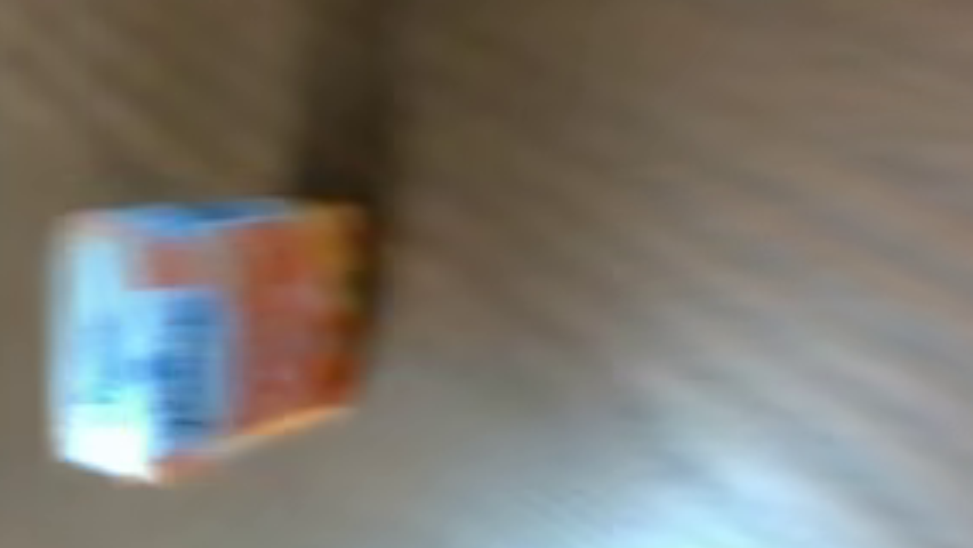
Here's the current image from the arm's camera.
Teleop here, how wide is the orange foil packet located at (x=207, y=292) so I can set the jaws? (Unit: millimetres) 54 millimetres
